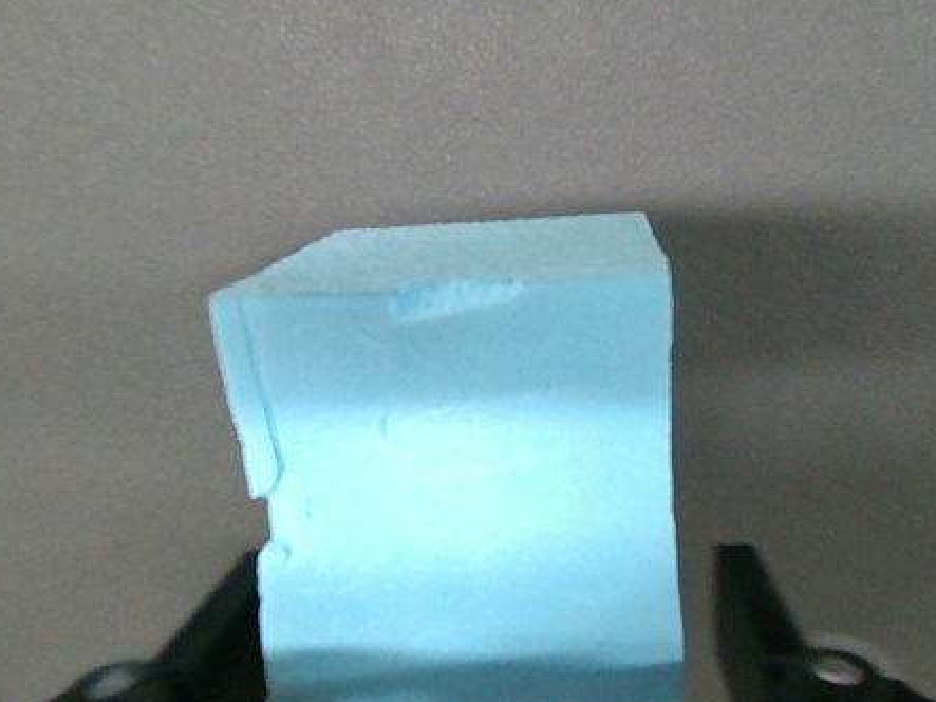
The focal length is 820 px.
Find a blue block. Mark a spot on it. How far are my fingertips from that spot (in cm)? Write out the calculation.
Where the fingertips would meet: at (504, 608), depth ≈ 16.4 cm
Blue block: at (448, 394), depth ≈ 9.5 cm
Forward = object depth - fingertip depth = 9.5 - 16.4 = -6.9 cm
Right of the fingertips ≈ -0.2 cm
Down from the fingertips ≈ -5.1 cm
Distance = sqrt(forward^2 + right^2 + down^2) = sqrt((-6.9)^2 + (-0.2)^2 + (-5.1)^2) = 8.6 cm
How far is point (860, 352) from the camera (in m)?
0.158
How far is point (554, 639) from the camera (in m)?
0.103
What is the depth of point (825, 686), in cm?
10.5
